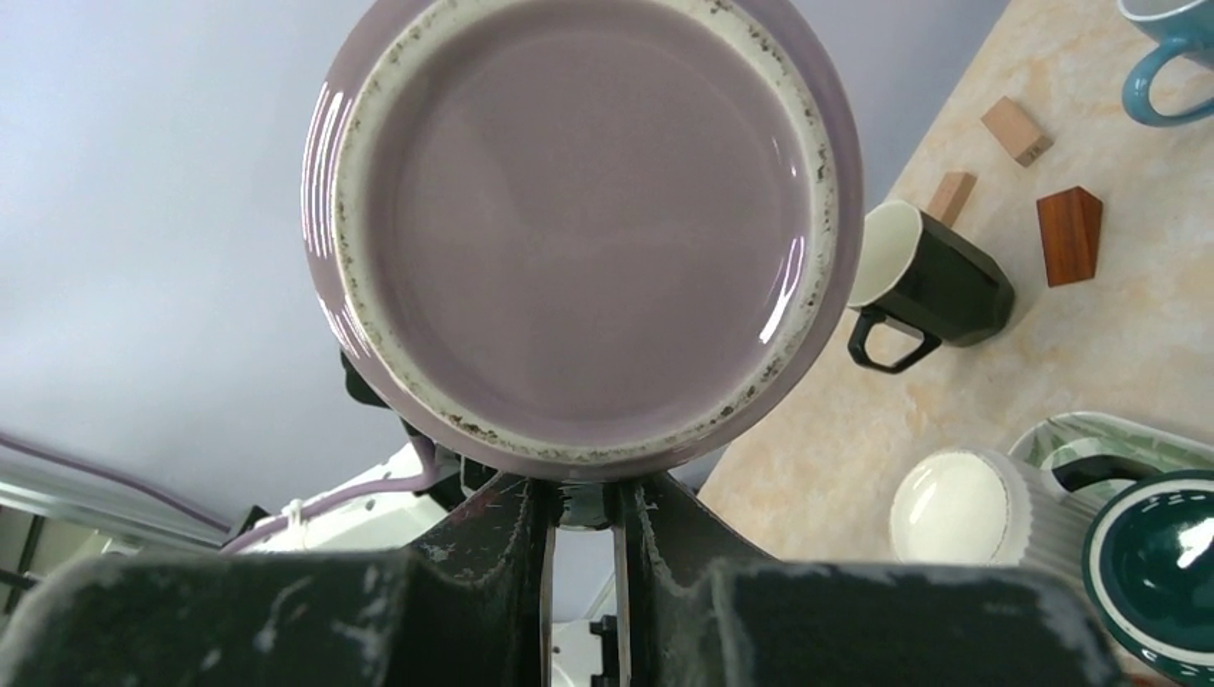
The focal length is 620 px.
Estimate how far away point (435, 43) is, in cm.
7.8
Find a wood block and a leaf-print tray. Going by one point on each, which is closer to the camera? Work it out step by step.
Wood block: pixel (1068, 211), depth ≈ 42.1 cm
Leaf-print tray: pixel (1077, 435), depth ≈ 37.0 cm
Compare the depths: 37.0 < 42.1
Closer to the camera: leaf-print tray
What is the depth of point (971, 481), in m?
0.32
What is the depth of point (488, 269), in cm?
8.8
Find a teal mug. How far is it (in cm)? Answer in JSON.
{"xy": [1177, 29], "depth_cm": 32.3}
